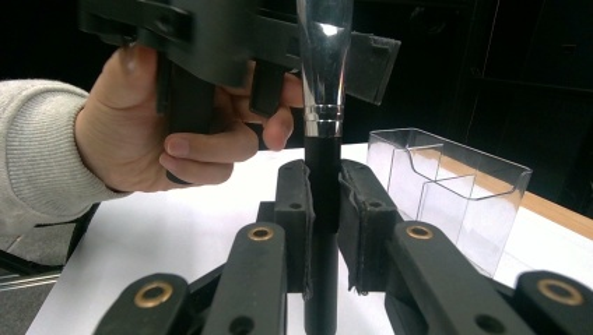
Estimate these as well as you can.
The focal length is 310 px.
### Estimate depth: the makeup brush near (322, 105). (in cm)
It's roughly 8.5cm from the lens.

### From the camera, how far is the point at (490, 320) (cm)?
It's 4.2cm away.

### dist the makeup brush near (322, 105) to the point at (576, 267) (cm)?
Roughly 33.6cm in a straight line.

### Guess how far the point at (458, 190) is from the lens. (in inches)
Approximately 10.7in.

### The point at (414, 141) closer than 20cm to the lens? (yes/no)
no

